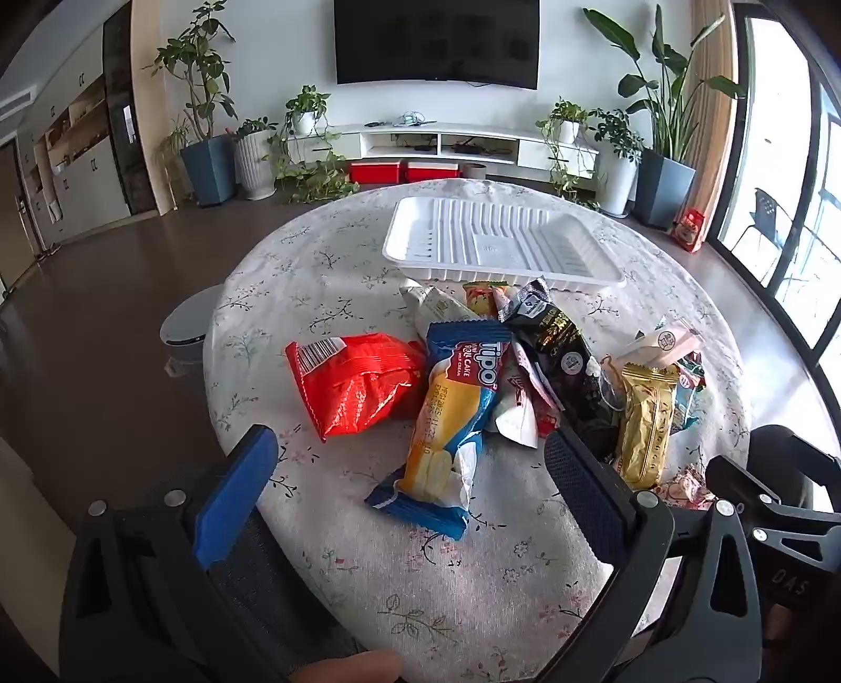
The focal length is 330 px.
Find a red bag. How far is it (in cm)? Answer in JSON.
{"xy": [358, 384], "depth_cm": 15.9}
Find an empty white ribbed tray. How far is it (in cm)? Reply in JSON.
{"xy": [500, 239], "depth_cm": 42.4}
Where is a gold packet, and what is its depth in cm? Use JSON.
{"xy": [644, 426], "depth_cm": 15.1}
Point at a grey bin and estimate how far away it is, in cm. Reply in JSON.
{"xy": [190, 326], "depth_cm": 54.8}
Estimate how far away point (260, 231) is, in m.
1.62
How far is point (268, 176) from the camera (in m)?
1.91
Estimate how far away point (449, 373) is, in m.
0.17
